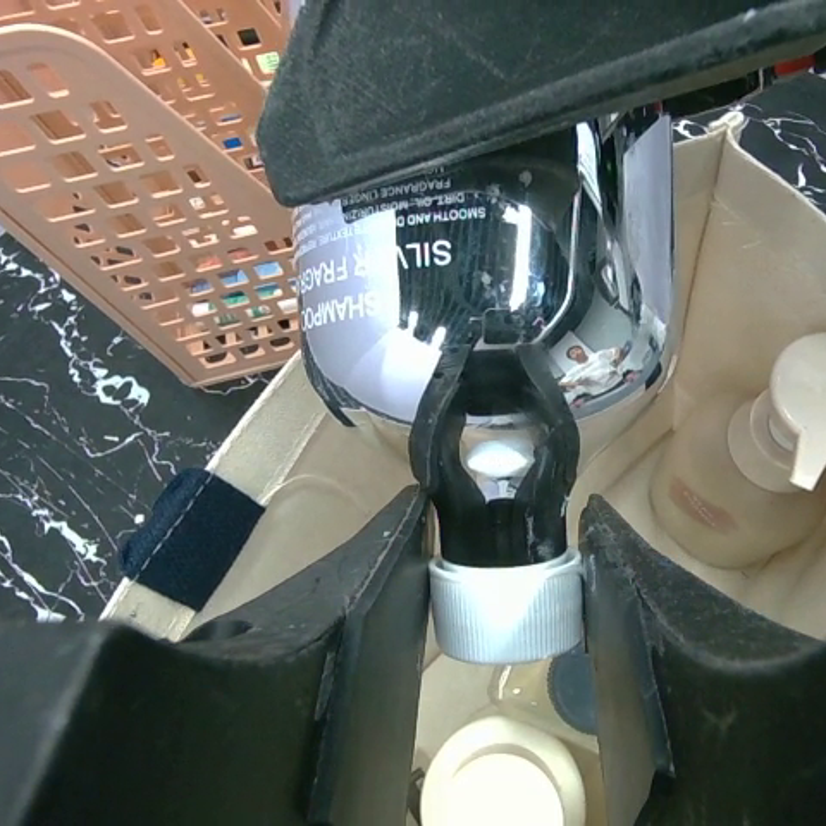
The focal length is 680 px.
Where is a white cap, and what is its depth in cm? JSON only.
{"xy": [498, 615], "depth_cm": 11.8}
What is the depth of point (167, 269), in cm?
36.5
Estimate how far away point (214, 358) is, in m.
0.47
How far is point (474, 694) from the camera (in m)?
0.35
